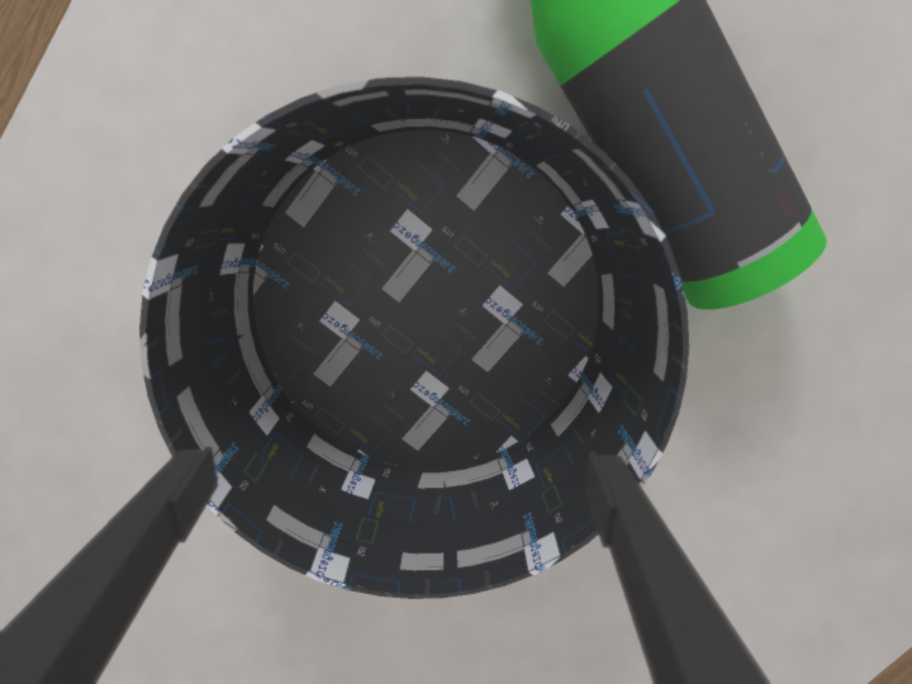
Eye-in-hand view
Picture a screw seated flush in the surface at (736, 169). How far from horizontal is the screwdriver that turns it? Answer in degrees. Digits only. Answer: 85
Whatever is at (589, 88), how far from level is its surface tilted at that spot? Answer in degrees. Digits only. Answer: 57
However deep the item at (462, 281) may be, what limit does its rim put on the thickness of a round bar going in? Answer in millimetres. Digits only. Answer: 186
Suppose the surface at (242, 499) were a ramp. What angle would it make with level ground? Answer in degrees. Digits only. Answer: 89
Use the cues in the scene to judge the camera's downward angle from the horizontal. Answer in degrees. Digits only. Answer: 73
